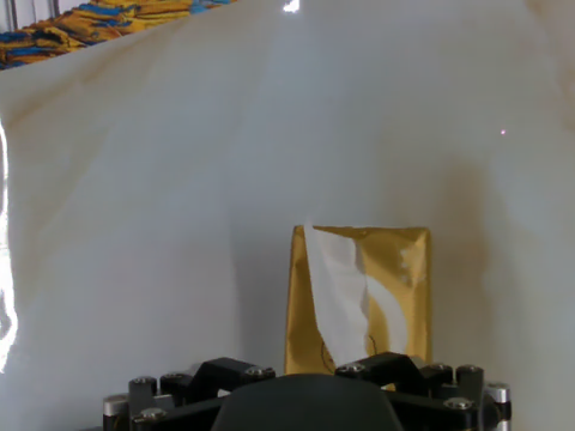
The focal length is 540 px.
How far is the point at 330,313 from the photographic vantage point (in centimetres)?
30.9

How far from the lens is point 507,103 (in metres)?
0.382

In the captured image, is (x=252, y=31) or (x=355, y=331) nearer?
(x=355, y=331)

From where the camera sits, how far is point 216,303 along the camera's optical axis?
0.405 m

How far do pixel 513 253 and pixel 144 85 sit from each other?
1.016 ft

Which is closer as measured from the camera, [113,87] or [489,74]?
[489,74]

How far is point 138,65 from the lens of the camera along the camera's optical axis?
447 millimetres

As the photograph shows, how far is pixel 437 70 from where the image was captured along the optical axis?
39.5 centimetres

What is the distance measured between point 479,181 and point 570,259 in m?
0.079

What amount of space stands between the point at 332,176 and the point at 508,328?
0.162 m

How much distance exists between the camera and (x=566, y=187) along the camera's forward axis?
366mm

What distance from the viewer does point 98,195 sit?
1.432ft

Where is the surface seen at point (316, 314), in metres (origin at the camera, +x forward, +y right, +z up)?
(0.314, 0.017, -0.058)

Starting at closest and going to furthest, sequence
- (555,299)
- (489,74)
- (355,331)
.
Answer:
1. (355,331)
2. (555,299)
3. (489,74)

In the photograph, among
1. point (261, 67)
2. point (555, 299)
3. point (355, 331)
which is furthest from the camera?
point (261, 67)

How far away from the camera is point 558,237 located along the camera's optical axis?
36.2cm

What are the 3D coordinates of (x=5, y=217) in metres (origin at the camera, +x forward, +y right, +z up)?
(0.450, -0.229, -0.002)

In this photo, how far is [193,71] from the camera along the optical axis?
1.431ft

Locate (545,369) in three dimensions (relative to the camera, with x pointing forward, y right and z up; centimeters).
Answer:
(35.3, 17.1, -10.2)

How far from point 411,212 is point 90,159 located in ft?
0.843

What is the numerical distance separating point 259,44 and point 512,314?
27.4cm

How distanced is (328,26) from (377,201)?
0.465 ft

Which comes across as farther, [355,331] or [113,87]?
[113,87]
